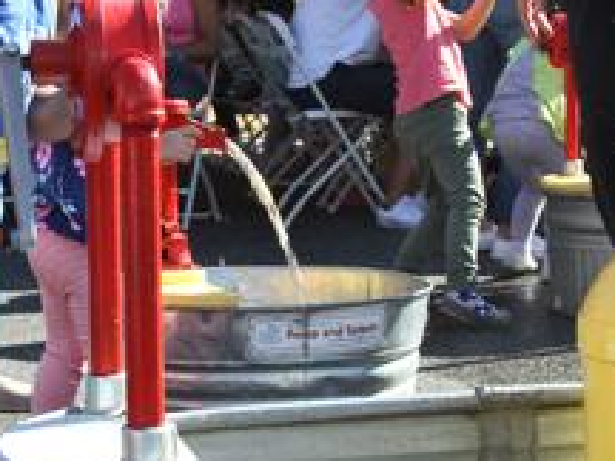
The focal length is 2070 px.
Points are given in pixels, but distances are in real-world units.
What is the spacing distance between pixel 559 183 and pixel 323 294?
2.16 m

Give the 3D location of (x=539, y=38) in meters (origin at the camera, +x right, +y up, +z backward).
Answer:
(0.52, 0.43, -4.62)

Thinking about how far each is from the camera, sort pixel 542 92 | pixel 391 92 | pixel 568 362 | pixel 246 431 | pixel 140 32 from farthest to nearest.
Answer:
1. pixel 391 92
2. pixel 542 92
3. pixel 568 362
4. pixel 246 431
5. pixel 140 32

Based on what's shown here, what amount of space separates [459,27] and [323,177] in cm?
178

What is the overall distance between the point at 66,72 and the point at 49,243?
1574 mm

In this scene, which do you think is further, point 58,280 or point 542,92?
point 542,92

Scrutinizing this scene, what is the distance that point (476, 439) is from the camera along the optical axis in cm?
306

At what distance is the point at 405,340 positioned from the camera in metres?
3.64

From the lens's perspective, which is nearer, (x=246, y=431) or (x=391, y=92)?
(x=246, y=431)

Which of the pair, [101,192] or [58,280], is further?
[58,280]

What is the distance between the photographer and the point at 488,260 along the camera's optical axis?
7.63 m

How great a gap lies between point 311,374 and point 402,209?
5.45m

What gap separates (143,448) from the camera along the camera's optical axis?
2.37 metres

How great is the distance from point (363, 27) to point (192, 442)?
5.78m

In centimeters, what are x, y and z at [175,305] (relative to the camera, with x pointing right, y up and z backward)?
(-22, -13, -349)

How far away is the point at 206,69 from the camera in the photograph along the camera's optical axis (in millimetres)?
9311

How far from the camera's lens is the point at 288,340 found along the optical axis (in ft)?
11.4

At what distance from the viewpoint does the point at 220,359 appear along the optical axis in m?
3.46

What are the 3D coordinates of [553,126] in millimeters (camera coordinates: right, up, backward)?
(825, 349, -6952)

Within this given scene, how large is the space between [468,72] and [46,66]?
21.3 feet

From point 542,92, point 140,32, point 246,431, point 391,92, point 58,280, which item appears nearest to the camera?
point 140,32

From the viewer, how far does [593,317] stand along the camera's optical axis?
106 inches

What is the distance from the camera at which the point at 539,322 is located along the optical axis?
622 centimetres
